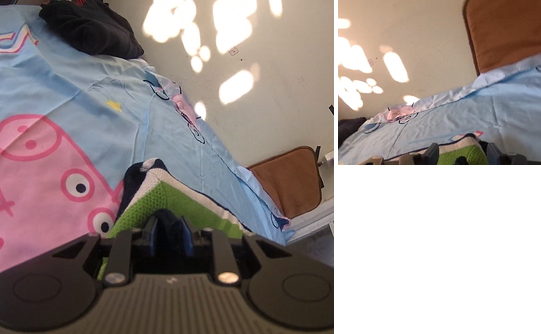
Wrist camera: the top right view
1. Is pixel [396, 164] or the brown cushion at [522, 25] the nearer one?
pixel [396, 164]
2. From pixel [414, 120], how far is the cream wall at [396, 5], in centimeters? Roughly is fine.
36cm
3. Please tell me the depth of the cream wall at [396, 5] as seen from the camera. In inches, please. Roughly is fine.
19in
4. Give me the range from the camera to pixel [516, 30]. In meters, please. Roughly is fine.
0.42m
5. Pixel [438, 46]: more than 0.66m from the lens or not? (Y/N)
N
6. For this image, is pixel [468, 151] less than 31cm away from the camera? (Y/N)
Y
